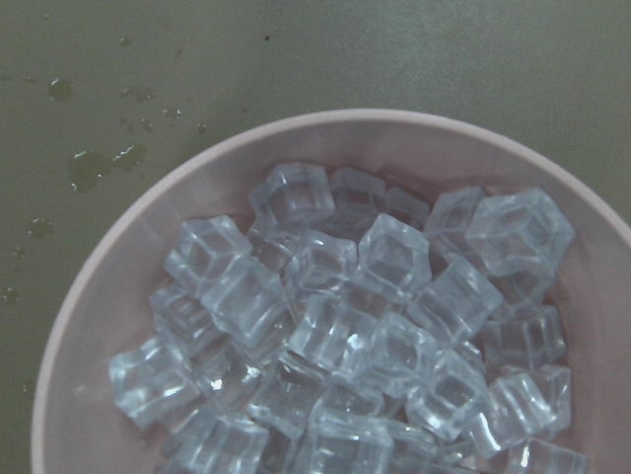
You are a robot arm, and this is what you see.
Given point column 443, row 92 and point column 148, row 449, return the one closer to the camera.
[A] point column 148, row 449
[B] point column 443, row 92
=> A
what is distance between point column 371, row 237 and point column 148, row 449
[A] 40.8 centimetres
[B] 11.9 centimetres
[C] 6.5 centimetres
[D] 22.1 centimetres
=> B
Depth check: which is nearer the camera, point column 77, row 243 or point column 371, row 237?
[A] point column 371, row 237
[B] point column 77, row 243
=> A
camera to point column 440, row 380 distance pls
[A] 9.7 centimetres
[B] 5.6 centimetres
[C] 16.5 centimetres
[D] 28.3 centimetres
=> C
